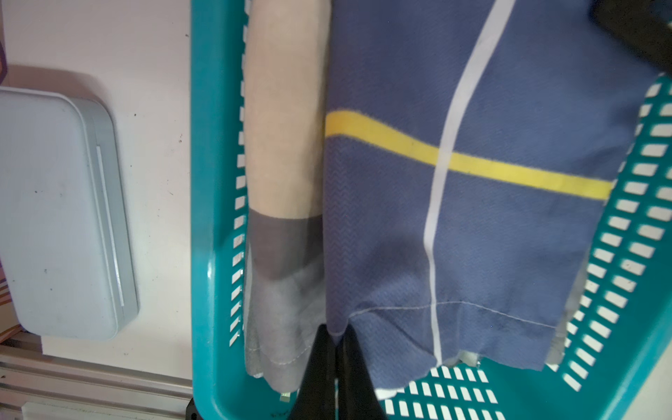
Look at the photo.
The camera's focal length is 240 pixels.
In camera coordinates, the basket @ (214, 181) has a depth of 4 in.
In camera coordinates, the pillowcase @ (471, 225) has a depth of 5 in.
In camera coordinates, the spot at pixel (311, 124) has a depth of 4 in.
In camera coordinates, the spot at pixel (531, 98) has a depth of 4 in.
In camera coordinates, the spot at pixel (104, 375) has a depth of 10 in.
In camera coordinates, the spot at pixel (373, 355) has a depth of 4 in.
